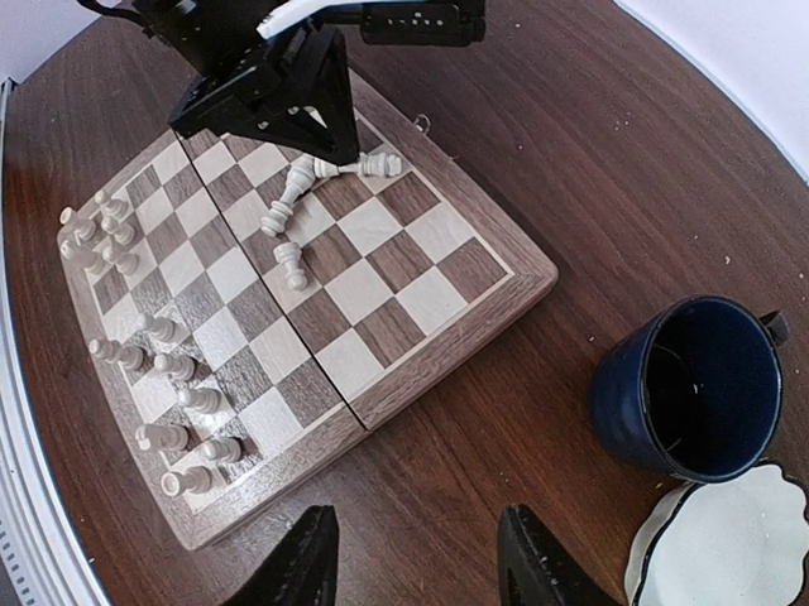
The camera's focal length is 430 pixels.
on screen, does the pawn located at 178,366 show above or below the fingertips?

Above

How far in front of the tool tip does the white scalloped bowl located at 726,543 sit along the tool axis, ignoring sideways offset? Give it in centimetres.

4.6 cm

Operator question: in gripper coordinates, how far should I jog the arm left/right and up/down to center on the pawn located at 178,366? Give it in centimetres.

Left 14.2 cm / down 4.2 cm

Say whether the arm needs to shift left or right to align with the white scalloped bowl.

Right

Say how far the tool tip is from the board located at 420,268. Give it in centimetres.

17.3 cm

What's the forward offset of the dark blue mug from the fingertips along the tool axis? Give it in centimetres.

12.5 cm

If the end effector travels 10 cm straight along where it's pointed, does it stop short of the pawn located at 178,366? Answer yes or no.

Yes

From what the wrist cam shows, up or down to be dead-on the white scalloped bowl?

Down

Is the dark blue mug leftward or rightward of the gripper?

Right

